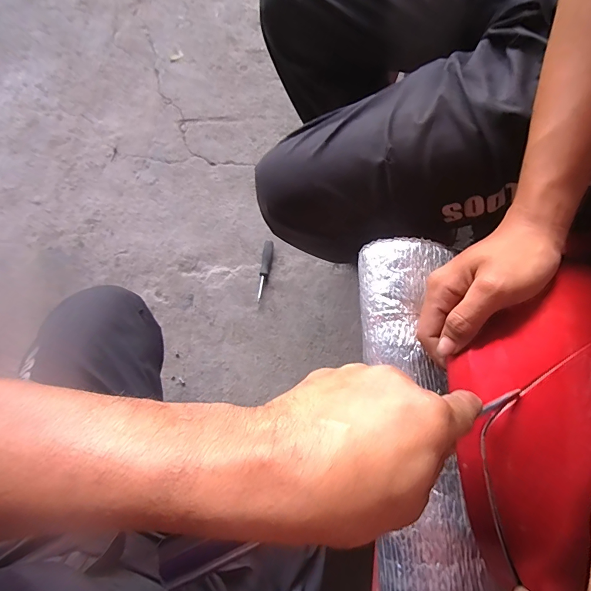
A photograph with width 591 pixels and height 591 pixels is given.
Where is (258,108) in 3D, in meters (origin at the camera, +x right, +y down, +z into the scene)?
(-0.097, -0.487, 1.005)

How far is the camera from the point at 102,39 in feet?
3.398

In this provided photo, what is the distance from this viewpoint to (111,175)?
3.054 feet

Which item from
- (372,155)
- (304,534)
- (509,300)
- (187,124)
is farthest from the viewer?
(187,124)

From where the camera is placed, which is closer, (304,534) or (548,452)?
(304,534)

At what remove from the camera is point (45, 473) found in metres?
0.148

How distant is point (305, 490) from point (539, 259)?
0.737ft

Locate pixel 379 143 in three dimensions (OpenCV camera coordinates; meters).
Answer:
(0.083, -0.148, 0.373)

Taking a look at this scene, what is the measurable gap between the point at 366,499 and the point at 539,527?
0.629 ft

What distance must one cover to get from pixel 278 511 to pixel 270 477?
0.042 ft

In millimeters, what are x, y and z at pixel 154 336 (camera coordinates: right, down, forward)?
(-239, 72, 654)

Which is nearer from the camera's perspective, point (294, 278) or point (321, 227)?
point (321, 227)

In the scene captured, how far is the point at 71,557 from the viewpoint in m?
0.352

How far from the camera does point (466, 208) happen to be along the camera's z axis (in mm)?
395

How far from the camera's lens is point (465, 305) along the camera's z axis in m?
0.276

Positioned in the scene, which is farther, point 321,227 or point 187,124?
point 187,124

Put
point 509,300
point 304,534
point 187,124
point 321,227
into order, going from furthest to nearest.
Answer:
1. point 187,124
2. point 321,227
3. point 509,300
4. point 304,534

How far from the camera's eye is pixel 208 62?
3.411ft

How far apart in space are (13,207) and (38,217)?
7.6cm

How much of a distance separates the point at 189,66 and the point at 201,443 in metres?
1.136

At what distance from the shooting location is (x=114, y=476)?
146 mm

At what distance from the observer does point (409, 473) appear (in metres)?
0.162

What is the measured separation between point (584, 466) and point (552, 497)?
3.1 centimetres
